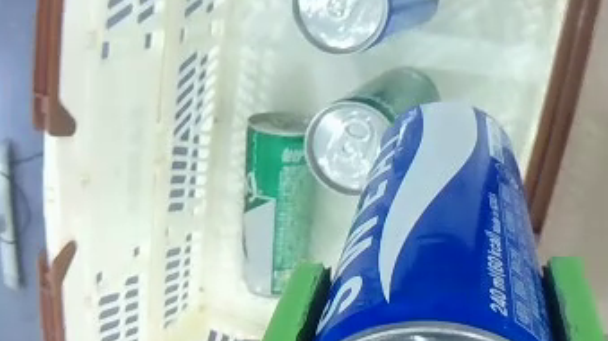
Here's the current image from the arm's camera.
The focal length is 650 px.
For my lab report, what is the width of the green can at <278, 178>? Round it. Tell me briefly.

The green can at <278, 178> has a width of 5 centimeters.

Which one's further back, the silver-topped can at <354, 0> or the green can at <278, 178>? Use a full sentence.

Given the silver-topped can at <354, 0> and the green can at <278, 178>, the farther one from the lens is the green can.

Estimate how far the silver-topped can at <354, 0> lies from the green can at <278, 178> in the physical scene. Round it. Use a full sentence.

Measured point to point, the green can at <278, 178> and the silver-topped can at <354, 0> are 17 centimeters apart.

